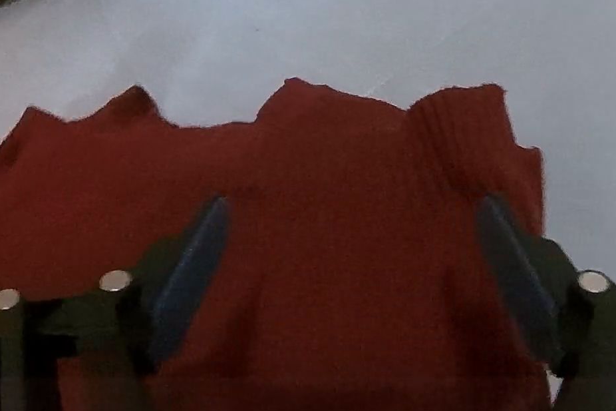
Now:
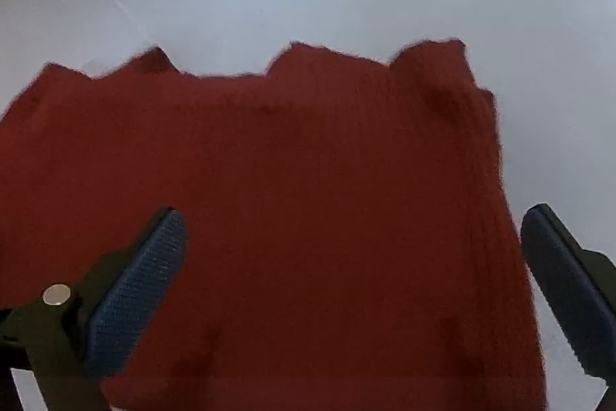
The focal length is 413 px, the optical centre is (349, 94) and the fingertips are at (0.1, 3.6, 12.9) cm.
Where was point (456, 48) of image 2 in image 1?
[491, 94]
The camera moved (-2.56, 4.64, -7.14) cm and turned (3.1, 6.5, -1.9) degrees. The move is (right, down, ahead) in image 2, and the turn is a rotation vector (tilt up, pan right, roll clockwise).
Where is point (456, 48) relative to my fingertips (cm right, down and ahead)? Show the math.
In image 1: (491, 94)
Lens distortion: small
With the camera's turn undone = (491, 94) rotated by (-3.1, -6.5, 1.9) degrees = (440, 120)
Parallax in y = 120 - 48 = 72 px
Pixels from centre = 120 - 94 = 26 px
Depth = (focal length * move down - pixels from centre * move ahead) / parallax = (413 * 4.64 - 26 * (-7.14)) / 72 = (1916.32 - (-185.64)) / 72 = 2101.96 / 72 = 29.2 cm
Right of the camera ≈ 7.8 cm
Down from the camera ≈ -3.4 cm
Offset = (right, down, depth) - fingertips = (7.8, -3.4, 29.2) - (0.1, 3.6, 12.9) = (7.7, -7.0, 16.3) cm
Between the fingers? no
